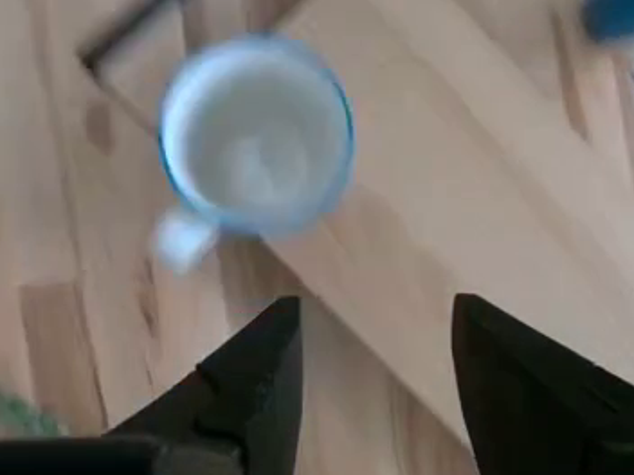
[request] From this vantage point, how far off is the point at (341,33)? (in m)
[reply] 0.367 m
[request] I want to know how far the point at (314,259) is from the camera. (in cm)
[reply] 36.4 cm
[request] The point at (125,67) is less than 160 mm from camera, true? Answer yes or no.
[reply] no
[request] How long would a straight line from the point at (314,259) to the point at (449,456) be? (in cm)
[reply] 17.8 cm
